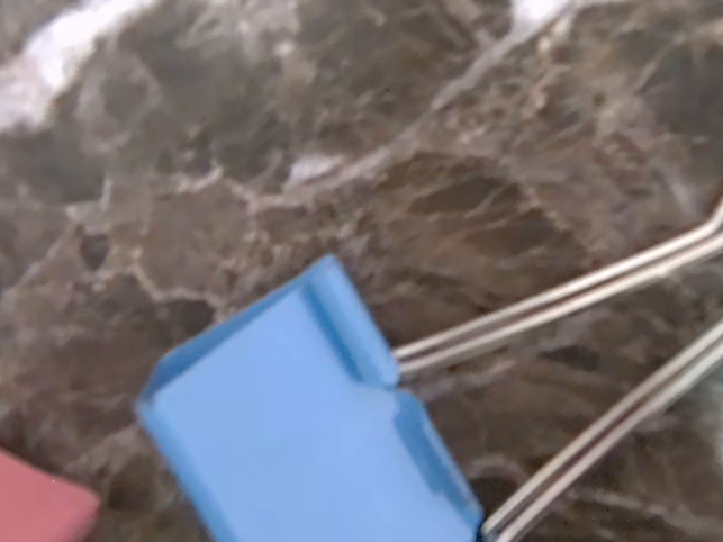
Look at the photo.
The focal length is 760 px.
- Find out if the spot at pixel <133, 48> is farther than 7 cm from the camera
- yep
- depth from camera for the spot at pixel <581, 412>
(Unit: cm)
- Depth: 9.3 cm.
- How far back from the lens is the spot at pixel <370, 38>, in cm?
- Depth: 8.4 cm.
